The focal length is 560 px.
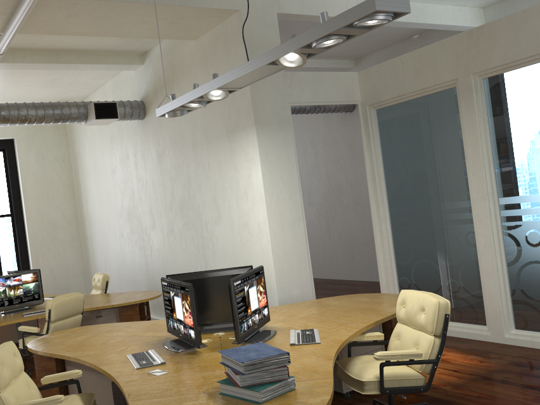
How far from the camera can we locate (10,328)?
8.65 m

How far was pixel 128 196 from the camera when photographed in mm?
9822

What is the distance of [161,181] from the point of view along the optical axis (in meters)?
8.74

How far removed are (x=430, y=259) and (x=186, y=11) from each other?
419cm

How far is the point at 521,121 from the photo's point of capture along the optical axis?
6317mm

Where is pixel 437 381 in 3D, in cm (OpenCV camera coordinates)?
(151, 166, 552)

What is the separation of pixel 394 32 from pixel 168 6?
5.12 m

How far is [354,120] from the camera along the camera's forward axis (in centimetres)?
1187

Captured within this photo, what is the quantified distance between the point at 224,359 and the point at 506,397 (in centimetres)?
279

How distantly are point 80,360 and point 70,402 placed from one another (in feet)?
1.56

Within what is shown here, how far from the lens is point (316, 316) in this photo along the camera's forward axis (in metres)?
5.34

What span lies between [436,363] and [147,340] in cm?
238

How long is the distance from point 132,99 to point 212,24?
277cm

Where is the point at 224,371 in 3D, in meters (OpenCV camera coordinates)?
(-0.31, 1.15, 3.79)

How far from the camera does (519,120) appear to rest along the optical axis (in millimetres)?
6337

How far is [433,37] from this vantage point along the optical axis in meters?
10.3

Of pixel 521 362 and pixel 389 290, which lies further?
pixel 389 290

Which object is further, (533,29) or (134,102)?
(134,102)

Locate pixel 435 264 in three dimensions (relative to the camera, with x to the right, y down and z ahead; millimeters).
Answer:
(1971, 759, 7274)

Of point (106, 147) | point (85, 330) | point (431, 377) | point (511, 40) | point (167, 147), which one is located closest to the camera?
point (431, 377)

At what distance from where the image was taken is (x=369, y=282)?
11840mm

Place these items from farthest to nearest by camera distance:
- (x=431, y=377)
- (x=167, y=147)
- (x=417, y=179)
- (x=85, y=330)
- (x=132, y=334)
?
(x=167, y=147)
(x=417, y=179)
(x=85, y=330)
(x=132, y=334)
(x=431, y=377)

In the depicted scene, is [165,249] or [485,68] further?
[165,249]
